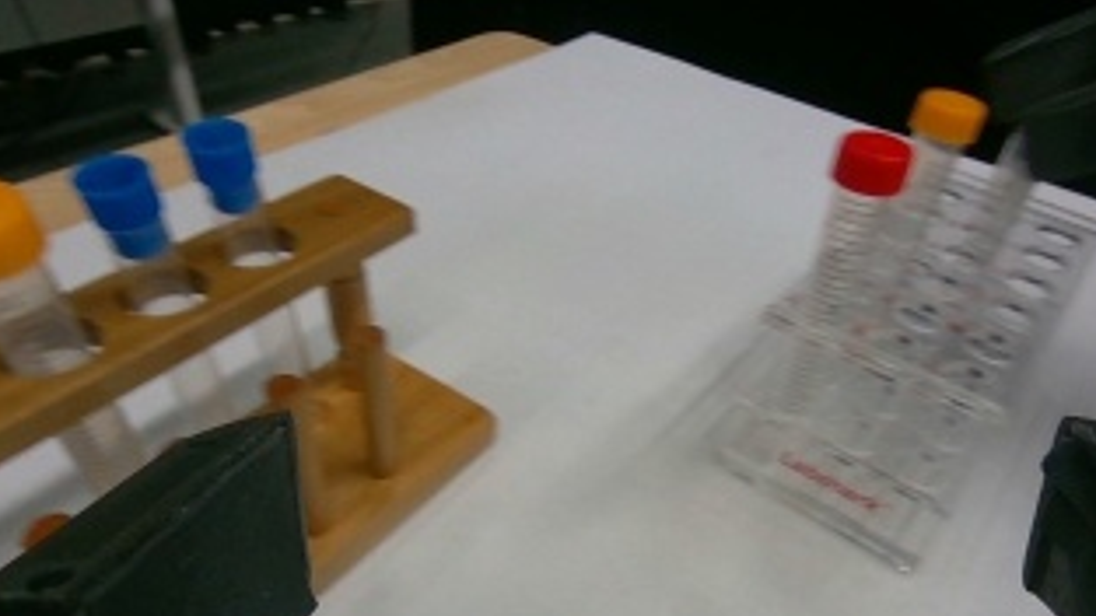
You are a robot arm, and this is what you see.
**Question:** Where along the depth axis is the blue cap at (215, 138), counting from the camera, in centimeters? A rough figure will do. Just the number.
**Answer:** 19

